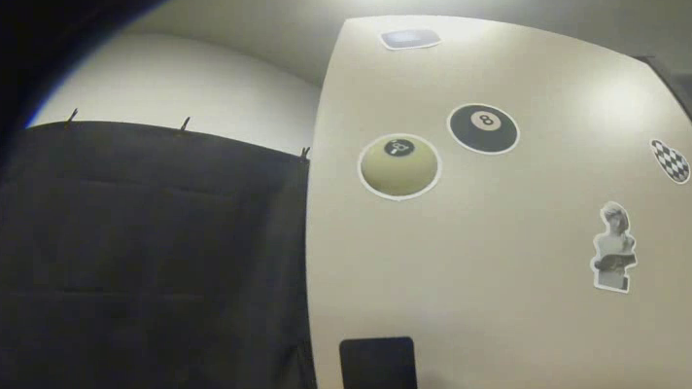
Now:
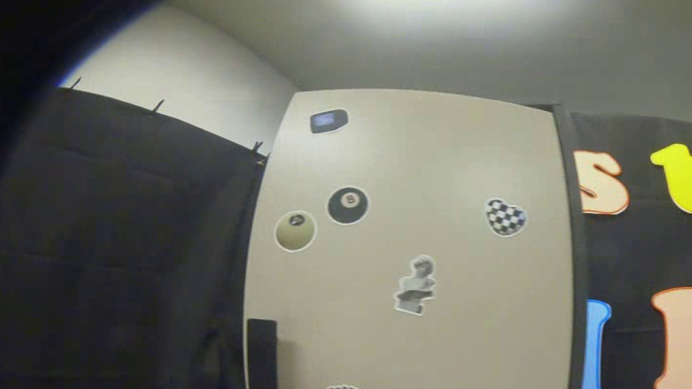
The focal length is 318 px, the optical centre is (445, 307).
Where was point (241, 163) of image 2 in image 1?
[291, 169]
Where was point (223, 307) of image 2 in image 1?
[298, 322]
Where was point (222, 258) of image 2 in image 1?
[287, 270]
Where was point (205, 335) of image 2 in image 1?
[280, 353]
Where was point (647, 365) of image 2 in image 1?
out of view
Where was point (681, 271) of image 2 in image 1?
out of view
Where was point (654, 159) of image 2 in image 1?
out of view
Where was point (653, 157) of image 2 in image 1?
out of view
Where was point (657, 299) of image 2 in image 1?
out of view
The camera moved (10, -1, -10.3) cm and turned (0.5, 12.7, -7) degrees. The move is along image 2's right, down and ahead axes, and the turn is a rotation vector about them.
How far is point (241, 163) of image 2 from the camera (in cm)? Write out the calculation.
Same point in image 1: (291, 169)
Lens distortion: too large to triangulate
Depth ≈ 101.9 cm
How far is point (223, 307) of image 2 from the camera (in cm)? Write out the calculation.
Same point in image 1: (298, 322)
Lens distortion: too large to triangulate
Depth ≈ 102.1 cm
